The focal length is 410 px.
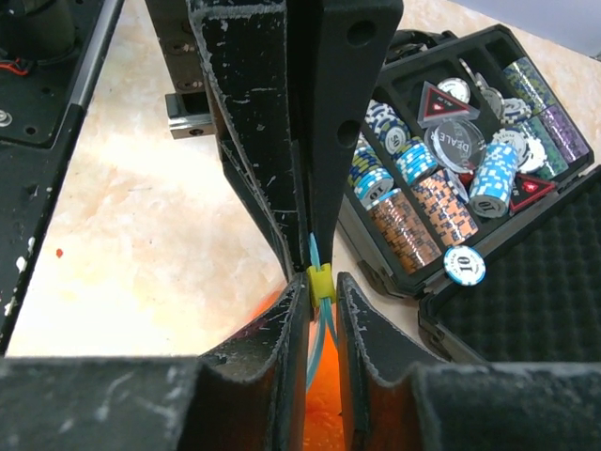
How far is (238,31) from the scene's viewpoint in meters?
0.094

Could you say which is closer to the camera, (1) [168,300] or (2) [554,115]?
(1) [168,300]

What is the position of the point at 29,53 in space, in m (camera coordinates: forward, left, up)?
(0.358, 0.226, 0.144)

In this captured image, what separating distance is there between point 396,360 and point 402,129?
353 mm

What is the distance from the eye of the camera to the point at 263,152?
0.121 metres

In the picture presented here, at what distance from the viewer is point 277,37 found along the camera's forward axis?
97 millimetres

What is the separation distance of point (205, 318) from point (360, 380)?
293 mm

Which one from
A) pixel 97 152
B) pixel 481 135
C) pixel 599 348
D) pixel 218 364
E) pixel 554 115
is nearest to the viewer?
pixel 218 364

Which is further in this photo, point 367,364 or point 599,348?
point 599,348

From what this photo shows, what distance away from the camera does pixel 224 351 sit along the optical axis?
83 mm

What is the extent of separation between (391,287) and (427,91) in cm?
22.1

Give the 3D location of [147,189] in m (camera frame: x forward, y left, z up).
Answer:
(0.373, 0.135, 0.032)

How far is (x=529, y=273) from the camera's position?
0.376 meters

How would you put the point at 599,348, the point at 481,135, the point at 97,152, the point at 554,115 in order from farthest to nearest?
the point at 554,115
the point at 481,135
the point at 97,152
the point at 599,348

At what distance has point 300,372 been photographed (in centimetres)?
11.6

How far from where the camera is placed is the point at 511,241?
0.391 metres

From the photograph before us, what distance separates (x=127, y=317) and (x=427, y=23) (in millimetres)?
499

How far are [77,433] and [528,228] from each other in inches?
17.71

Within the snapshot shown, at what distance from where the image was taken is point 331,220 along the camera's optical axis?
0.472 feet

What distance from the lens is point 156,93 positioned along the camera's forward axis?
403 mm

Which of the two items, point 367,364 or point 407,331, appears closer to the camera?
point 367,364

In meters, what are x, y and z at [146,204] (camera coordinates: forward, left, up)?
(0.369, 0.134, 0.019)

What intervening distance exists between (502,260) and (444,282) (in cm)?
7.8
